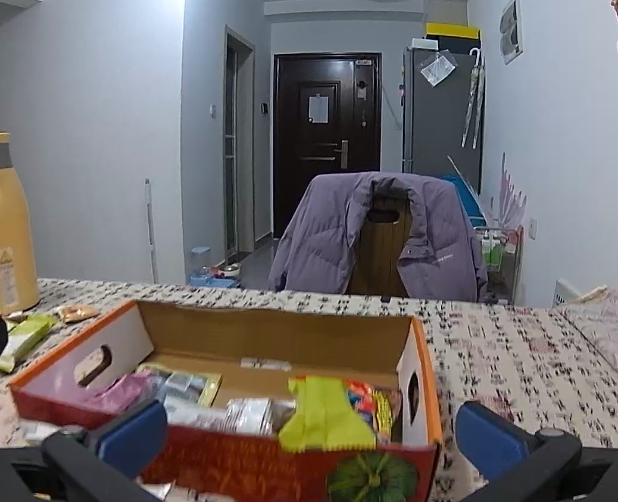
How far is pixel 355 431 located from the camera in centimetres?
25.1

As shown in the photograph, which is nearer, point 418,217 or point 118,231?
point 418,217

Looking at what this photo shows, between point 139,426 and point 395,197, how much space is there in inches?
48.00

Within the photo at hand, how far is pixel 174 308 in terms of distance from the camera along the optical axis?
497mm

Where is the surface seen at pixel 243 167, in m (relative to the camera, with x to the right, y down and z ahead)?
(-0.625, -0.815, 4.204)

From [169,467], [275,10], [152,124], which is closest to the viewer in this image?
[169,467]

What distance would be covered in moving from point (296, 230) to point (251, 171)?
314.5 centimetres

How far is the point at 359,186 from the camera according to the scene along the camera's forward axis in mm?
1278

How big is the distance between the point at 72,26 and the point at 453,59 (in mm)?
2814

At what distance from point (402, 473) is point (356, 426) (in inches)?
1.68

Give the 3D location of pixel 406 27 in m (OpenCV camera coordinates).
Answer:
(1.058, -2.496, 4.373)

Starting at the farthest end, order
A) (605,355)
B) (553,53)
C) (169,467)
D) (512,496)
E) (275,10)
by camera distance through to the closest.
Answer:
(275,10) → (553,53) → (605,355) → (169,467) → (512,496)

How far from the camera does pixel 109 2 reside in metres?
2.64

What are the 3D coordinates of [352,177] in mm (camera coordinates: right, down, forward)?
(130, -220, 1315)

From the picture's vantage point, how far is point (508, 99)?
87.88 inches

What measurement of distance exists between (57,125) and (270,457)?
341.1 cm

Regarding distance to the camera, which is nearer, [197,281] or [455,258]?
[455,258]

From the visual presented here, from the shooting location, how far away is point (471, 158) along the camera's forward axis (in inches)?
116.84

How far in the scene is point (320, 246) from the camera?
4.189 ft

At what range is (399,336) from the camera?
1.514 ft

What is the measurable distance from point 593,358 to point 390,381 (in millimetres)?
300

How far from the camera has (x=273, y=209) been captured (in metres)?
5.07

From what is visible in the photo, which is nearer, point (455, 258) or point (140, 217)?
point (455, 258)
